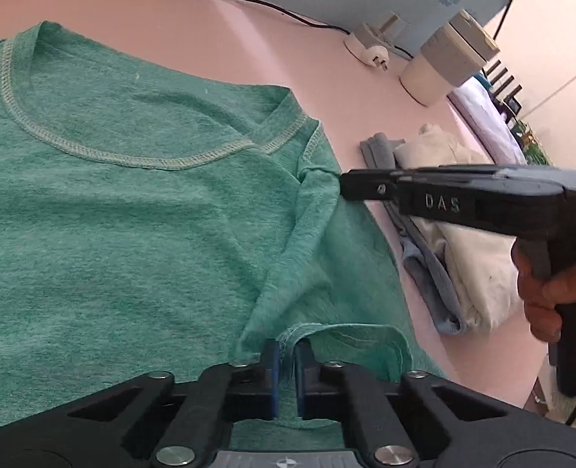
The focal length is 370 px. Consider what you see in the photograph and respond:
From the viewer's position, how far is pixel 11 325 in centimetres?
11.3

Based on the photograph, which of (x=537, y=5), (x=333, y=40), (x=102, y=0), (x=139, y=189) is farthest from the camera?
(x=537, y=5)

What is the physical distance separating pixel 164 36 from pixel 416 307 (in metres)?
0.29

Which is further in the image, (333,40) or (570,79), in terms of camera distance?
(570,79)

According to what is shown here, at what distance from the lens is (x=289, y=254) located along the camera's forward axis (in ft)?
0.63

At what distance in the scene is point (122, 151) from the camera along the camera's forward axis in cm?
18.3

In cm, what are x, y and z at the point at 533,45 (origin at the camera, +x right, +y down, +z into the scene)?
(129.6, -102.6, 146.8)

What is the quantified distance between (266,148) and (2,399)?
0.676 ft

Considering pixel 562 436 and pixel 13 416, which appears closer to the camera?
pixel 562 436

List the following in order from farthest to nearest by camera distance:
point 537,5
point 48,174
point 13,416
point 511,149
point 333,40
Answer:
point 537,5 → point 511,149 → point 333,40 → point 48,174 → point 13,416

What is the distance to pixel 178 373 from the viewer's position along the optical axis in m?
0.14

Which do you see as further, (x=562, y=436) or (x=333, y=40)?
(x=333, y=40)

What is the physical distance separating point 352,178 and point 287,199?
0.135 ft

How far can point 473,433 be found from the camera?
0.200 feet

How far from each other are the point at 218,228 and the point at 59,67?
14.9 centimetres

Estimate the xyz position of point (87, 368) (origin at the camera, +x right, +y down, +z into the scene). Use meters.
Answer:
(-0.079, 0.052, 0.124)

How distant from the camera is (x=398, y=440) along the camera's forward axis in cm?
6.0

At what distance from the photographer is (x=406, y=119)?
436mm

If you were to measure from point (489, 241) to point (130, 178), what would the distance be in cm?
28.5

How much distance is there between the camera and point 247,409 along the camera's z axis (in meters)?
0.09

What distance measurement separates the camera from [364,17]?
1.551ft

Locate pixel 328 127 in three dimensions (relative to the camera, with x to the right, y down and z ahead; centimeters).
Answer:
(3.5, -9.4, 31.6)

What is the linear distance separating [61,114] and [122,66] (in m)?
0.06
